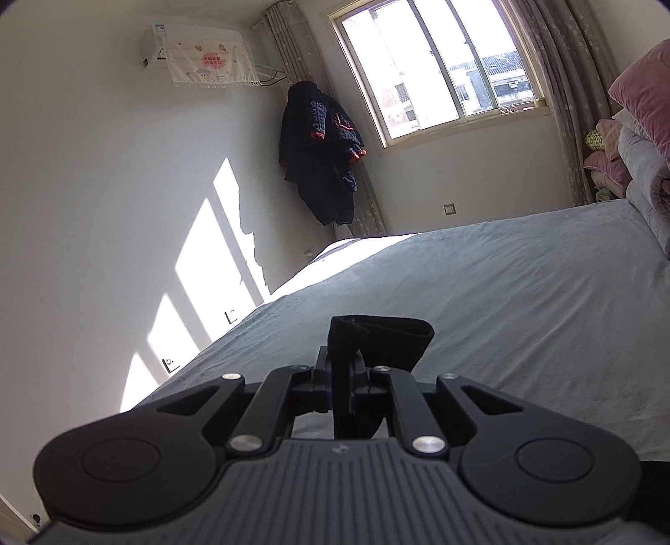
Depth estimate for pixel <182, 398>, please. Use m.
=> 0.073 m or so.
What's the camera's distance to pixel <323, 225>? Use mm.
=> Depth: 2548 mm.
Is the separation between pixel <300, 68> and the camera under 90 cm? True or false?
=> false
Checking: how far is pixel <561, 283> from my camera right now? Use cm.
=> Approximately 64.5 cm.
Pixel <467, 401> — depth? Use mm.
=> 71 mm, roughly.
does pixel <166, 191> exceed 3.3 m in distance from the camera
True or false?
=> false
